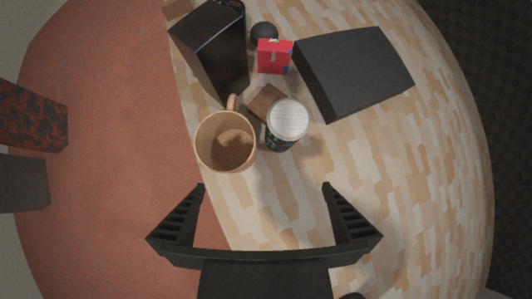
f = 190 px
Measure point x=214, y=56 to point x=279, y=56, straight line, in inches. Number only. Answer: 5.4
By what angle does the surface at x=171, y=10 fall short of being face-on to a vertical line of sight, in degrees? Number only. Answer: 90
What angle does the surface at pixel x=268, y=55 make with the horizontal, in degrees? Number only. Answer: 89
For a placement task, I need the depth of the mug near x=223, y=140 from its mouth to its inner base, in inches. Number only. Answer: 3.9
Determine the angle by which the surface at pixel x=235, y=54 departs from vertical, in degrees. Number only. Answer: 0
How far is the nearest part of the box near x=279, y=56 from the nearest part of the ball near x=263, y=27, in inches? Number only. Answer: 0.9
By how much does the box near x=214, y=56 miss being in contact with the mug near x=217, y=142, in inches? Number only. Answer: 0.6
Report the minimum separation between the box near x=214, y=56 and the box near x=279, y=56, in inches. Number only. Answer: 1.2
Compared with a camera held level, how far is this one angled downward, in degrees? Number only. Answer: 83
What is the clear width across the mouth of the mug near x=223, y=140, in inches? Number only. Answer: 3.1
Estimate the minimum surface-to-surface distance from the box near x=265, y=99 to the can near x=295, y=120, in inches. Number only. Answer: 0.3
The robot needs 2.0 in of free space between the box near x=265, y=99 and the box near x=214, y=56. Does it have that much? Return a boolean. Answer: False
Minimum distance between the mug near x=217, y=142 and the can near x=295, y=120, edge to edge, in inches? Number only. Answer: 0.6
